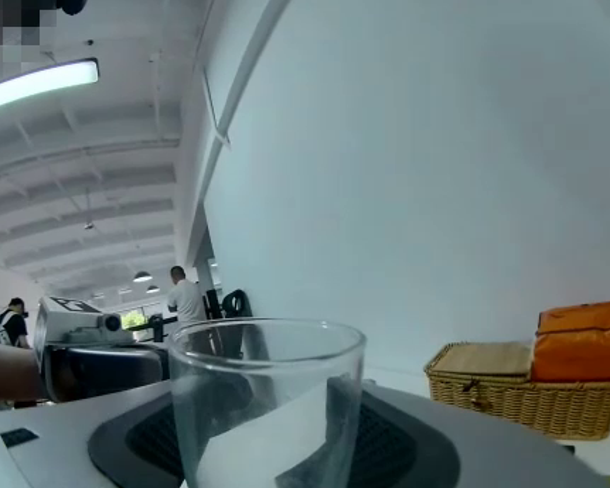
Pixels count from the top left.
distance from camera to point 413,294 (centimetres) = 47.4
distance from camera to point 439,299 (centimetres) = 42.2
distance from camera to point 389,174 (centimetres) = 49.1
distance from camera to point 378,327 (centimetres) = 56.5
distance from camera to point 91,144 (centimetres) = 172.5
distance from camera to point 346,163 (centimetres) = 59.0
